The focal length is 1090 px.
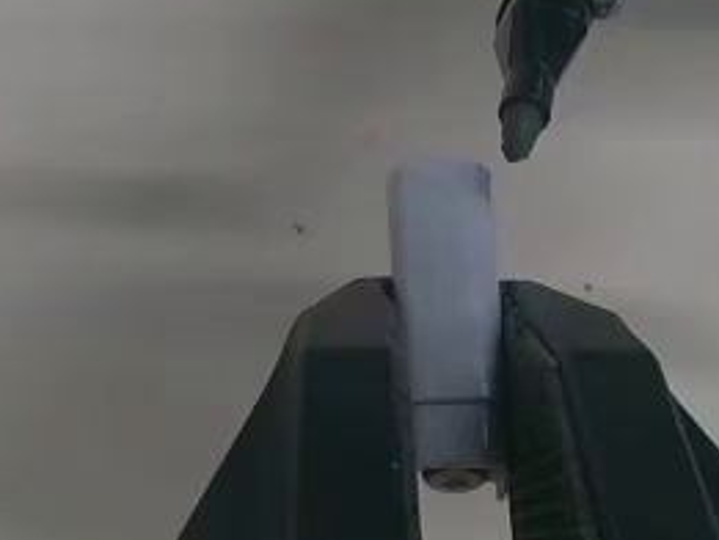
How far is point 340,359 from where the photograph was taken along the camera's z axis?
0.260 ft

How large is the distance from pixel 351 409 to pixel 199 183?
15.0cm

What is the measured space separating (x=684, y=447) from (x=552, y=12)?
0.051m

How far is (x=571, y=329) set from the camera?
0.084 m

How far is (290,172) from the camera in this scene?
0.218 meters

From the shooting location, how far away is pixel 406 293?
94 mm

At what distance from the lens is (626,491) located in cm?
6.8

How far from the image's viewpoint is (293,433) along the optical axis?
73mm

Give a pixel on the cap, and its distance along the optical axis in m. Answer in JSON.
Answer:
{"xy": [444, 312], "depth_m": 0.093}

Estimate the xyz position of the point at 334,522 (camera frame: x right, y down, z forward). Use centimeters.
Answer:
(-0.2, 1.5, 6.6)

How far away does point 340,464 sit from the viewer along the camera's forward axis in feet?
0.229

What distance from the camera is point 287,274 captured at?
0.657 feet

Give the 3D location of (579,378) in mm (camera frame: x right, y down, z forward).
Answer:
(15, 8, 77)
